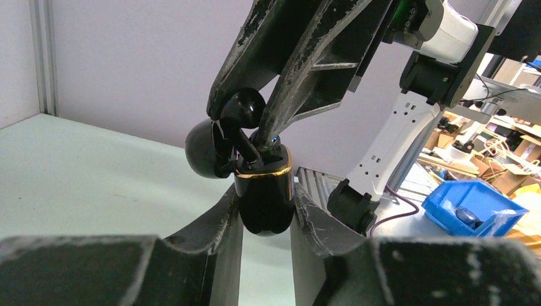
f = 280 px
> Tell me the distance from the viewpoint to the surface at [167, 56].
70.4 cm
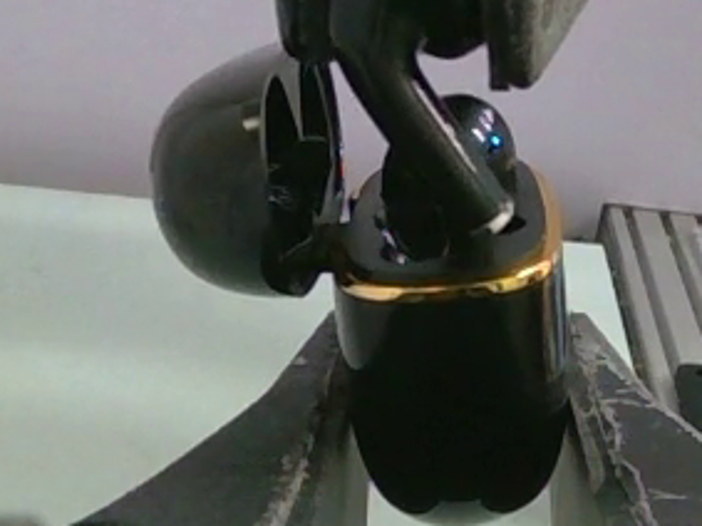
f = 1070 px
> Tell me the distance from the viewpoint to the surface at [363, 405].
10.4 cm
